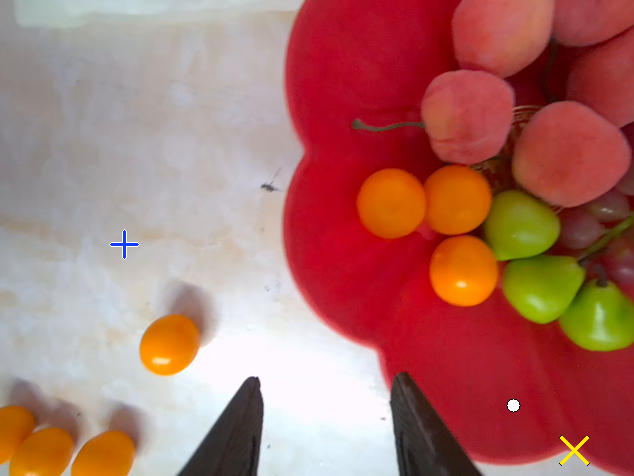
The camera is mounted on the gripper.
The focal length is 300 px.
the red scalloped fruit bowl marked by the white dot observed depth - 5.5 in
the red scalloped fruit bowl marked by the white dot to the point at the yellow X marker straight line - 0.9 in
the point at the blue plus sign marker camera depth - 8.0 in
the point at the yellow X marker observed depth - 4.9 in
